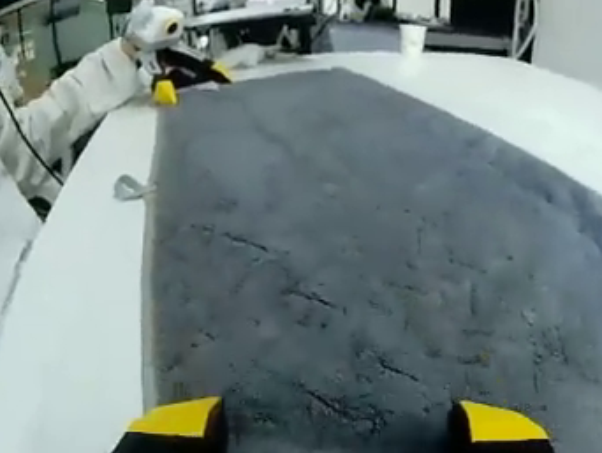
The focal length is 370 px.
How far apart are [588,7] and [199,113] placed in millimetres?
2861

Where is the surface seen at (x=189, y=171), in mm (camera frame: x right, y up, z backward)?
(-91, 44, -292)

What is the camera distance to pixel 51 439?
0.105 metres

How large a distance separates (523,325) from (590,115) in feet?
1.831

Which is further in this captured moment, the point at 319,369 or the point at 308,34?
the point at 308,34

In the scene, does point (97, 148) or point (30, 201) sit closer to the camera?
point (97, 148)

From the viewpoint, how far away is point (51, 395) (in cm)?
12.3

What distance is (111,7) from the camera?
2.912 meters

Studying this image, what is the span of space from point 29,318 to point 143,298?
7.5cm

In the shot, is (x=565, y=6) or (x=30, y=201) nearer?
(x=30, y=201)

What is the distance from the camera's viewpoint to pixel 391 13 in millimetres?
2878

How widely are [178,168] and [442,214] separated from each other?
0.212 meters

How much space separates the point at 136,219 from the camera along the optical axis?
24.1cm

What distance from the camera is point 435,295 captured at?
6.34 inches

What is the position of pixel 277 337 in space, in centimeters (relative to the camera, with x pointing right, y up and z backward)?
(-1.0, -4.5, -14.7)

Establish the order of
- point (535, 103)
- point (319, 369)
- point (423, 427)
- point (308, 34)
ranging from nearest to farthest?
point (423, 427)
point (319, 369)
point (535, 103)
point (308, 34)

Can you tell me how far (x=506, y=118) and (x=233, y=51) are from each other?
567 mm

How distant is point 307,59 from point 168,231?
2.439 ft

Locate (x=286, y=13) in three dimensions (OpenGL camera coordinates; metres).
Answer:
(-0.037, 0.443, -0.685)

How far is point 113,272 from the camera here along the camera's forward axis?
0.194 m

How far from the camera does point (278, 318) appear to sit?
156mm

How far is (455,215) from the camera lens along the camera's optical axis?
21.6cm

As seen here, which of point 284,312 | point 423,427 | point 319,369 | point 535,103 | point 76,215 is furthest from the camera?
point 535,103
